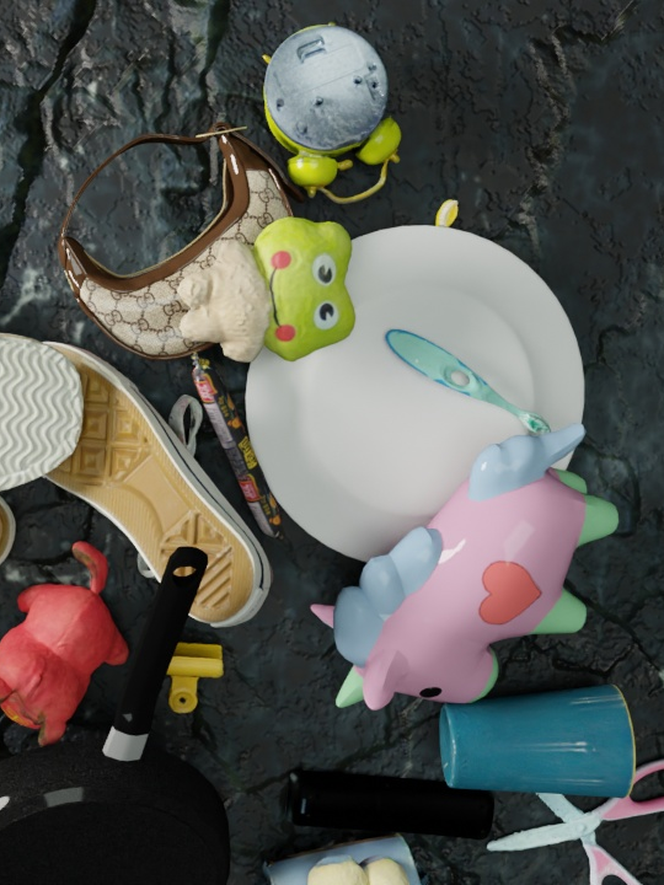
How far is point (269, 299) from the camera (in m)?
0.698
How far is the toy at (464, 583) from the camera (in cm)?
75.7
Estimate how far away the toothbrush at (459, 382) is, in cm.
77.2
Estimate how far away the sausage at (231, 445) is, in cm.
77.1
